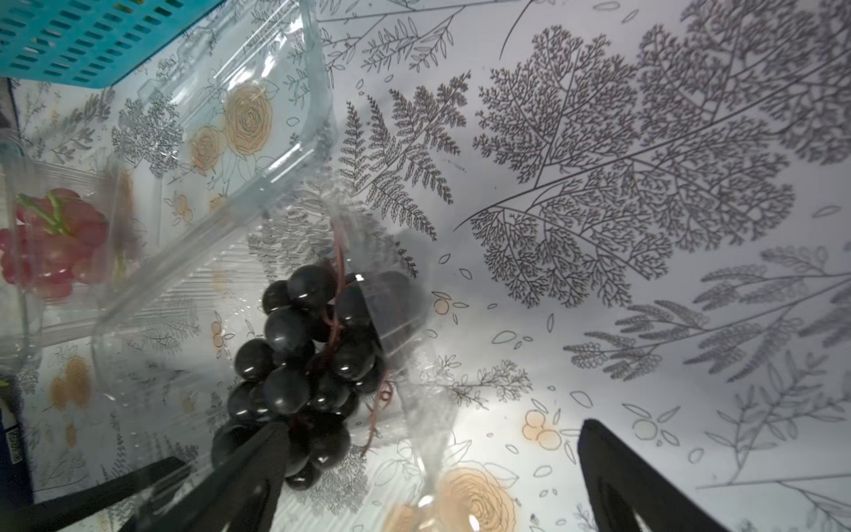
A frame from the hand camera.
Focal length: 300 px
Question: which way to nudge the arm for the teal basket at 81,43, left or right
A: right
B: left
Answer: B

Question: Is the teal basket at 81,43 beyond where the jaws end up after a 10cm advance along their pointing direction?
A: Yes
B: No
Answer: A

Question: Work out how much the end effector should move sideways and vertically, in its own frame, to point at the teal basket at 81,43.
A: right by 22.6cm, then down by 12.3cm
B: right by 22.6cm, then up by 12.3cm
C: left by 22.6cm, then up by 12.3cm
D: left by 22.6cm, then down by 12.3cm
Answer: C

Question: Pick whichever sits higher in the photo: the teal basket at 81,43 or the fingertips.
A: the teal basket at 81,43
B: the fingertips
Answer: A

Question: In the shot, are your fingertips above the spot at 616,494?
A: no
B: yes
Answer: B

